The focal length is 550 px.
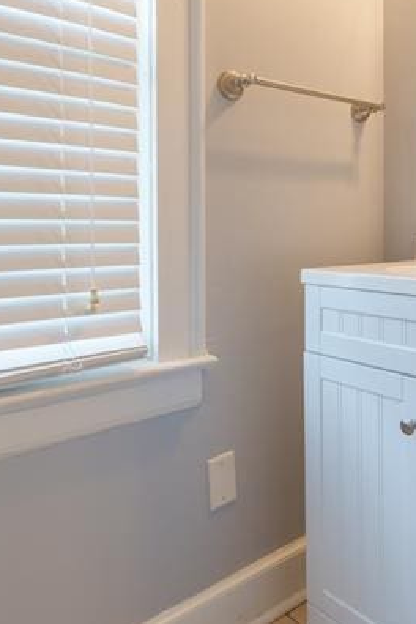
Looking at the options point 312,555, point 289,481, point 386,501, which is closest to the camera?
point 386,501

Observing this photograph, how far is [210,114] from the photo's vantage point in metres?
1.11

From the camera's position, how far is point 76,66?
3.05 feet

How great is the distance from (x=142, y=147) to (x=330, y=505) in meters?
0.78

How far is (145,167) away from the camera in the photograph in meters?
1.04

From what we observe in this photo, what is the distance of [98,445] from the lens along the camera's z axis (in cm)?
108

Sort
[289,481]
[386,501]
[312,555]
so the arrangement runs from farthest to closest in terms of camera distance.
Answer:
[289,481], [312,555], [386,501]

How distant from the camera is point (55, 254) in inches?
37.8

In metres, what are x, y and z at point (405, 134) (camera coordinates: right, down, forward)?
(0.54, -0.49, 1.40)

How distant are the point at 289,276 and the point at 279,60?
51cm

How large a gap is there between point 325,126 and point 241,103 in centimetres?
28

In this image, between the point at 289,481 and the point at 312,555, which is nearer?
the point at 312,555

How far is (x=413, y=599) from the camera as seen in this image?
0.98 metres

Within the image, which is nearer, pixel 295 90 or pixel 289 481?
pixel 295 90

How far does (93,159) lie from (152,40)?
27 cm

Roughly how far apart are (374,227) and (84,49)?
0.92 meters

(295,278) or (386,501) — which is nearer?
(386,501)

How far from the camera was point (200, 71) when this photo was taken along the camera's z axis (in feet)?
3.48

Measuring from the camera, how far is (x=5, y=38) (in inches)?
33.7

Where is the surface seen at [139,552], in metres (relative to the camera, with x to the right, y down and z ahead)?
(-0.13, 0.45, 1.17)

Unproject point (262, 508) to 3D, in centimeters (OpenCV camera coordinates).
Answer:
(13, 45, 136)

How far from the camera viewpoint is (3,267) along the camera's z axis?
912 millimetres

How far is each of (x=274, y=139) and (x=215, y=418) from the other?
2.11 ft
